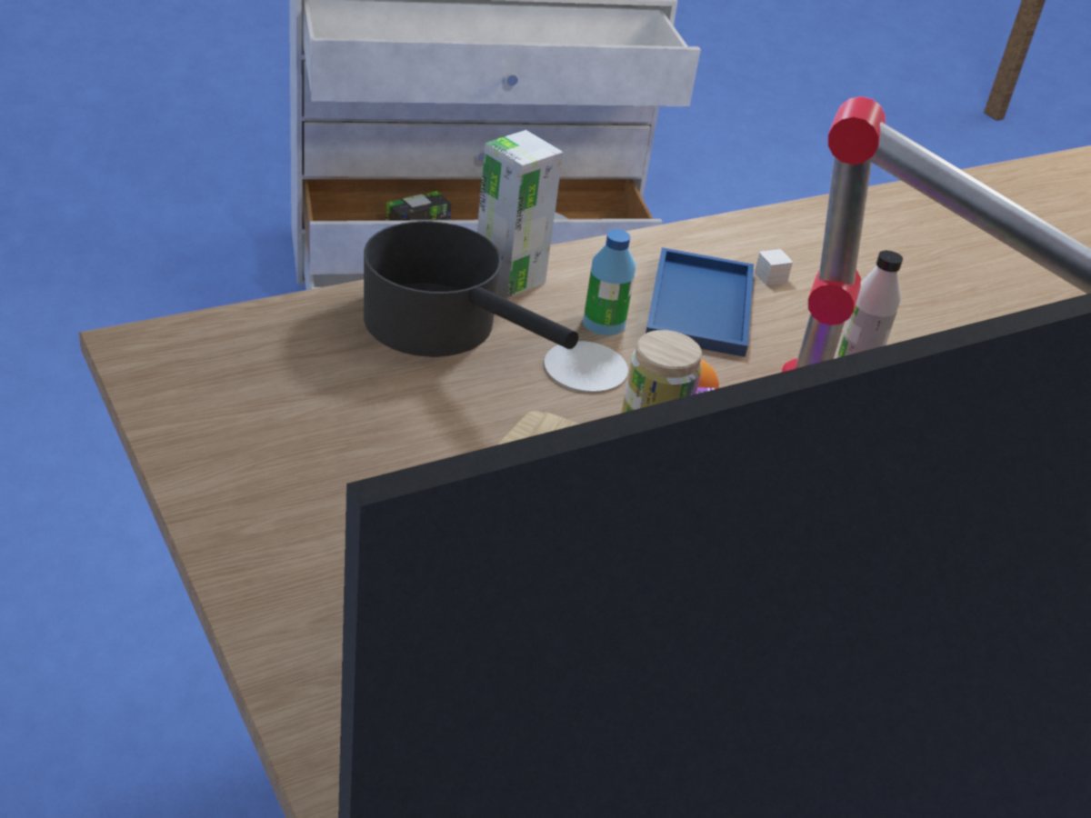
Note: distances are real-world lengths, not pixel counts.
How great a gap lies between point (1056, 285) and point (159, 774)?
5.101 feet

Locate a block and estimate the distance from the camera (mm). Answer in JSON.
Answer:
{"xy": [773, 267], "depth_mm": 1810}

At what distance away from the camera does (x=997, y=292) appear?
6.185 ft

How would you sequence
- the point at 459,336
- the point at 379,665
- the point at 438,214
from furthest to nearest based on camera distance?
1. the point at 438,214
2. the point at 459,336
3. the point at 379,665

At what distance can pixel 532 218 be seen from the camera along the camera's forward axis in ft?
5.497

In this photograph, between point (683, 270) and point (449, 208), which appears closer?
point (683, 270)

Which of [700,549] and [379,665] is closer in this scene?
[379,665]

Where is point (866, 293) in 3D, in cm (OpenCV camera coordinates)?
(39.3, -14.2, 159.6)

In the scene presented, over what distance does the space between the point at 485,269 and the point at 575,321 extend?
5.31 inches

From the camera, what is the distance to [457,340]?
5.250 ft

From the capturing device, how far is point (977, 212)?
1.387 m

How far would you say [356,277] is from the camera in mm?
3200

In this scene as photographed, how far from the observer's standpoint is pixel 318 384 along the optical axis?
1537mm

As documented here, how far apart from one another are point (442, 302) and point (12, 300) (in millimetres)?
1811

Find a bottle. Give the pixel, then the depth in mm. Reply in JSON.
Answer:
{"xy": [610, 285], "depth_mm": 1639}

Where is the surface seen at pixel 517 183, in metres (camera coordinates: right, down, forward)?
(-0.035, -0.281, 1.626)

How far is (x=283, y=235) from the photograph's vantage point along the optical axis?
10.962 ft

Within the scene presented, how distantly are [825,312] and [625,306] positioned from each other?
269 millimetres

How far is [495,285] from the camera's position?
5.262 ft
